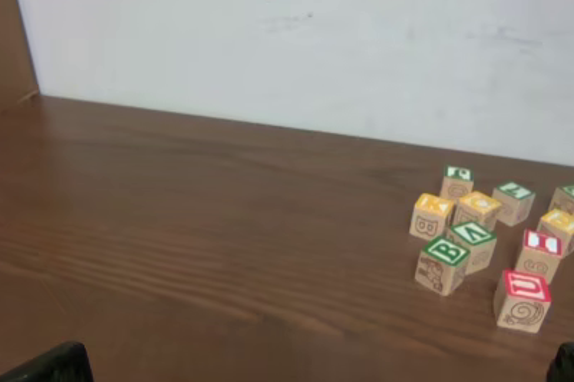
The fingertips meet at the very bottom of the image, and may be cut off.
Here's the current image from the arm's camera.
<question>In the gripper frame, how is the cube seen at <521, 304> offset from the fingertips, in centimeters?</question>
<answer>Right: 14.4 cm, down: 13.3 cm and forward: 19.1 cm.</answer>
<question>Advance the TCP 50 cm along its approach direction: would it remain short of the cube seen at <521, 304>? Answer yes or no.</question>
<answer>No.</answer>
